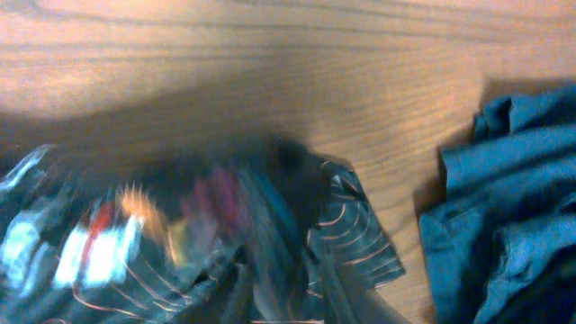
[request] Is the point at (208, 28) or the point at (336, 282) the nearer one?
[reply] point at (336, 282)
[request] I'm checking: the point at (238, 143) further than 200 millimeters from the camera? True or false?
[reply] True
[request] distance from camera to the point at (47, 31), in mm? A rough figure will do. Number only.
[reply] 223
[request] Give the 3D distance separating the point at (336, 282) and the point at (238, 143). [mm] A rough figure will do. Number only.
[reply] 185
[request] What's the depth of the point at (293, 130) in this frame, in mm? A rough figure will do. Number only.
[reply] 252
